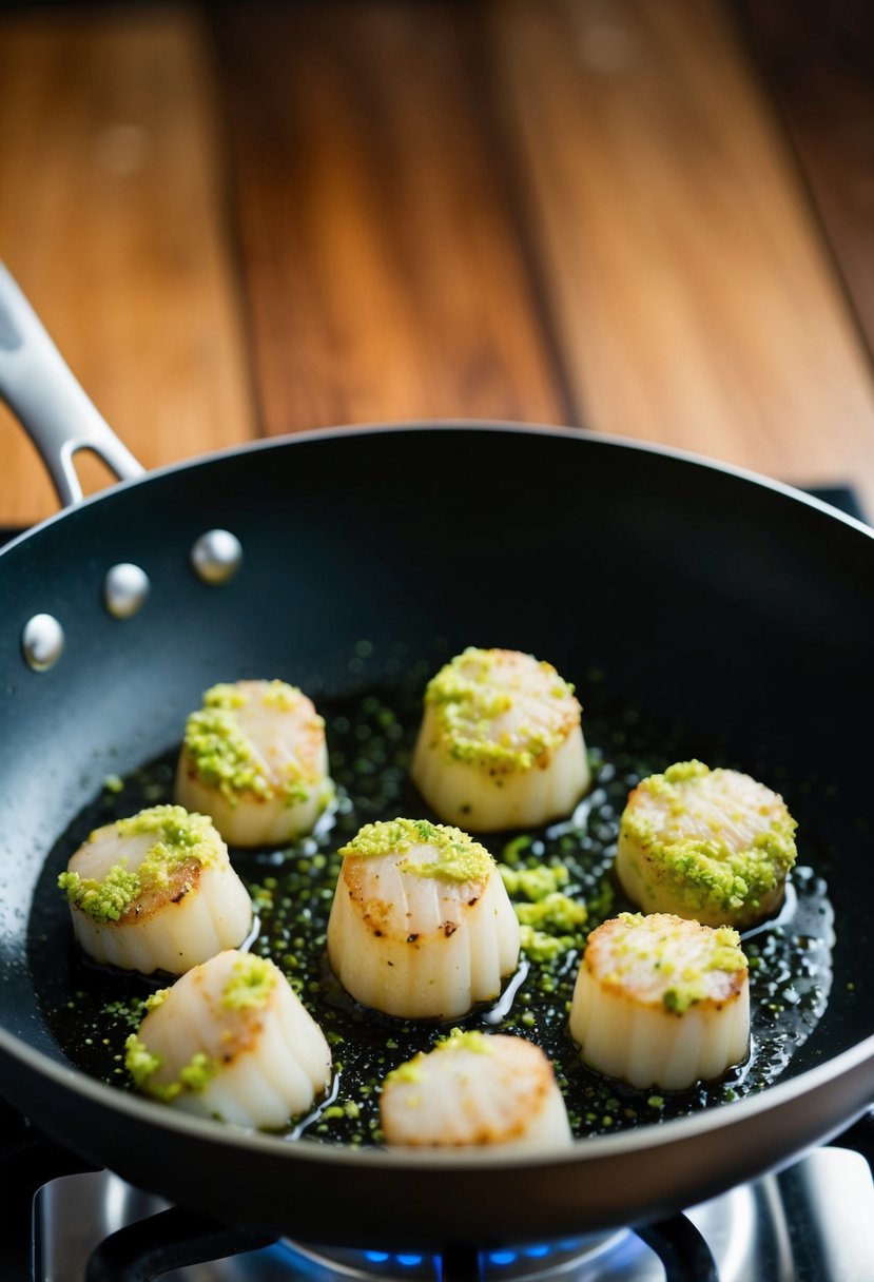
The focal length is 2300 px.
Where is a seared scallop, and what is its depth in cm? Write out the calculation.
Pixel: (231, 1044)
Endpoints: (141, 1026), (331, 1067)
Apparent span = √((331 − 141)² + (1067 − 1026)²) = 194 px
Real span ≈ 4.6 cm
Distance = focal length × real span / apparent span = 2300 × 4.6 / 194 = 54.5 cm
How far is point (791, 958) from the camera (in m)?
0.598
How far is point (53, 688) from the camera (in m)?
0.650
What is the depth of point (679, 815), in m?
0.607
